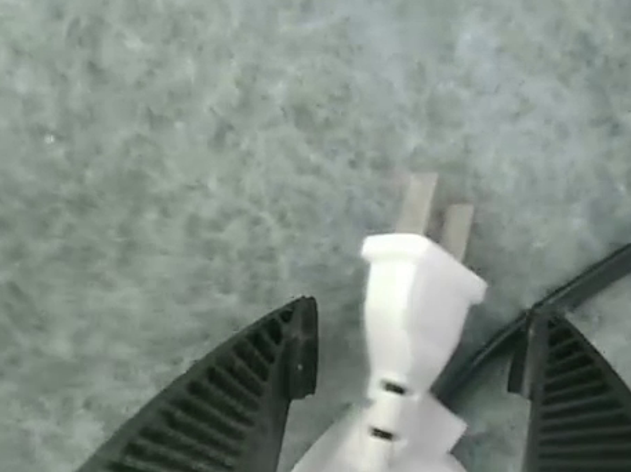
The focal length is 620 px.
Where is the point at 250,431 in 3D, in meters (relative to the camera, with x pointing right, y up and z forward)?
(-0.009, -0.029, 0.093)

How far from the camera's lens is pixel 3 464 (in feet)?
0.430

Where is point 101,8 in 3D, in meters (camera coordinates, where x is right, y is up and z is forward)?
(-0.040, 0.043, 0.121)

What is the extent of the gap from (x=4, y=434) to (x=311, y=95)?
90 millimetres

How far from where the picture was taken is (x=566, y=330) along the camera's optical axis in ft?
0.362

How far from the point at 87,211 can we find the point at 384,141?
0.059 metres

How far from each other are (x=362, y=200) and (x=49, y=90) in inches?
2.47

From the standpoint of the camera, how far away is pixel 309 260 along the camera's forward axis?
0.405ft

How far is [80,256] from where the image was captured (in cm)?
12.6

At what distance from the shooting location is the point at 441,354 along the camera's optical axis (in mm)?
109

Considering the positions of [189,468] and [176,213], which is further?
[176,213]

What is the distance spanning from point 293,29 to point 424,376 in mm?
69

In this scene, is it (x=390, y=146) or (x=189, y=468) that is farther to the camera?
(x=390, y=146)

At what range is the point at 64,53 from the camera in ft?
0.401

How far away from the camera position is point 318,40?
0.119 metres

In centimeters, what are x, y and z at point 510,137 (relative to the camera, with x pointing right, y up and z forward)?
(3.8, 1.9, 11.9)

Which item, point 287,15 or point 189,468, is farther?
point 287,15

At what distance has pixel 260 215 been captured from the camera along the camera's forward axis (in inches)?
4.85

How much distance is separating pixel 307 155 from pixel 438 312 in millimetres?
40

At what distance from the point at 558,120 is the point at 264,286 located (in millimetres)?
67

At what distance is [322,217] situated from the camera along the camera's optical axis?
0.402ft
